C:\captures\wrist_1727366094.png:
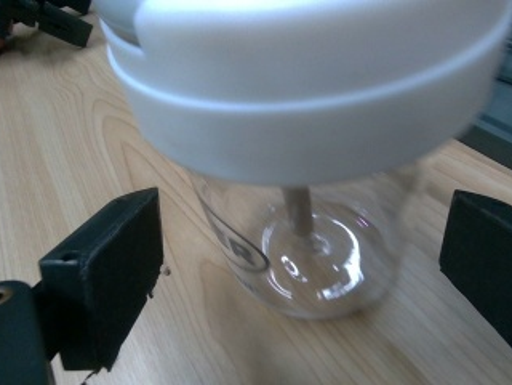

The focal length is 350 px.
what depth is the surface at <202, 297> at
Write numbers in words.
Fourteen centimetres
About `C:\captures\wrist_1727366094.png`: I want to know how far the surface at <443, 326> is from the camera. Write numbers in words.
Twelve centimetres
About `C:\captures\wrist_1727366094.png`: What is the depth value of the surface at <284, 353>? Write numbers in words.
Twelve centimetres
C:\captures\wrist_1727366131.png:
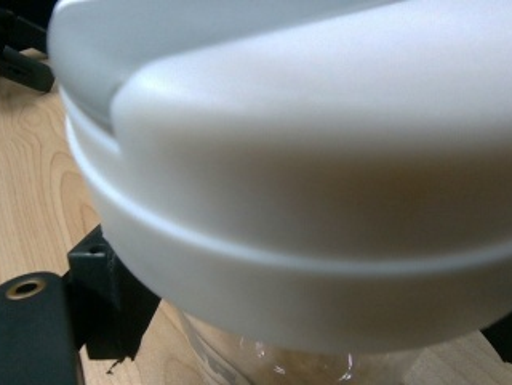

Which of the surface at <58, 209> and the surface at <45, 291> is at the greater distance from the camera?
The surface at <58, 209>
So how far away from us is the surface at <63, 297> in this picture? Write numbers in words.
Six centimetres
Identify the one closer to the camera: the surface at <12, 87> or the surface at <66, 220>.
The surface at <66, 220>
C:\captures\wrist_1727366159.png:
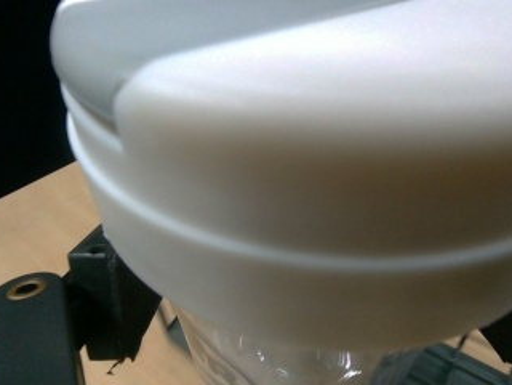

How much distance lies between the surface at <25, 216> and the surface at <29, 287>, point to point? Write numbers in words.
Forty-five centimetres
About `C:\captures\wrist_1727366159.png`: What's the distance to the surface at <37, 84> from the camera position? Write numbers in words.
Sixty-one centimetres
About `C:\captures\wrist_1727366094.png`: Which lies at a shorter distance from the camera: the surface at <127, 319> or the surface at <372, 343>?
The surface at <127, 319>
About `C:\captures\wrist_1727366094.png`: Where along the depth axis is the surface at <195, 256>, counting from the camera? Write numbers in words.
Sixteen centimetres
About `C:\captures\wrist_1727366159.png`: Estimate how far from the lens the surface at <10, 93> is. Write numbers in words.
Fifty-nine centimetres
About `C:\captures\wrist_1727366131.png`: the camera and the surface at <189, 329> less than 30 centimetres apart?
Yes
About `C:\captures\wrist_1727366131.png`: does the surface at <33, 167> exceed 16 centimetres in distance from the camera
Yes
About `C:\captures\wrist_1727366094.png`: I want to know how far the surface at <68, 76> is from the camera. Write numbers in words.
Thirty centimetres
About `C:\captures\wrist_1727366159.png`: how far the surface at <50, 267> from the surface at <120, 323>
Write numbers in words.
Thirty-six centimetres
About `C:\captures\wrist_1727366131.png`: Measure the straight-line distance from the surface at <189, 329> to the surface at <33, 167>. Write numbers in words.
Eighteen centimetres
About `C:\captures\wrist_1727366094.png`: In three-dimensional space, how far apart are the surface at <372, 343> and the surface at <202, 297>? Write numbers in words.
Seven centimetres
